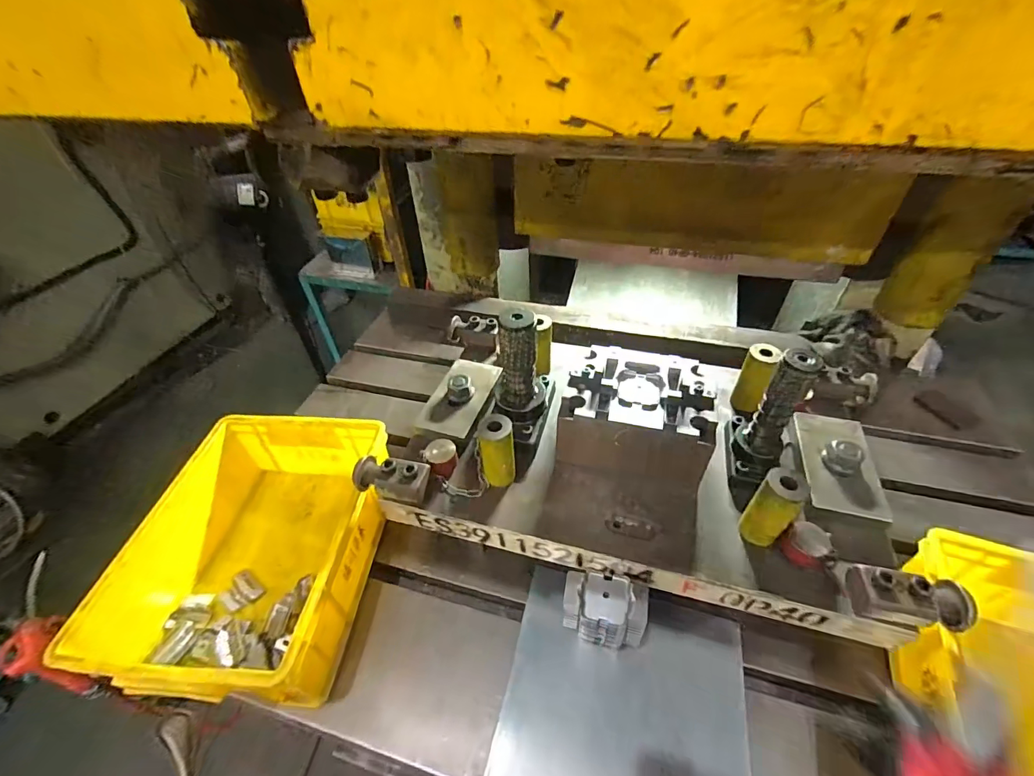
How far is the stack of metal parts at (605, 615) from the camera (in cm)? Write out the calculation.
Edges: (563, 610), (648, 610)
Physical span ≈ 10.1 cm
Span in the image = 648 - 563 = 85 px
Focal length ≈ 440 px
Distance = focal length * physical span / span in the image = 440 * 10.1 / 85 = 52.3 cm
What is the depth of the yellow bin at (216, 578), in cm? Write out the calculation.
Edges: (55, 636), (350, 636)
Physical span ≈ 39.3 cm
Span in the image = 350 - 55 = 295 px
Distance = focal length * physical span / span in the image = 440 * 39.3 / 295 = 58.6 cm
